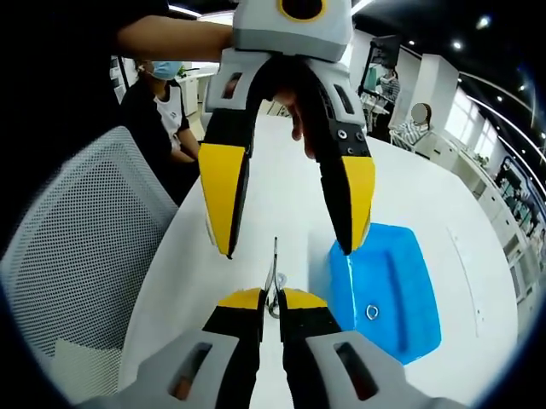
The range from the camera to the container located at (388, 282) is 19.4 centimeters.
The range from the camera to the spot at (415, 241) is 18.4 centimeters.
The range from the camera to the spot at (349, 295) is 14.2 centimeters.
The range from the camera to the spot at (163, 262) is 18.5 centimeters.
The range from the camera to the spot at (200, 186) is 28.9 centimeters.
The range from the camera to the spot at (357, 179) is 8.0 centimeters.
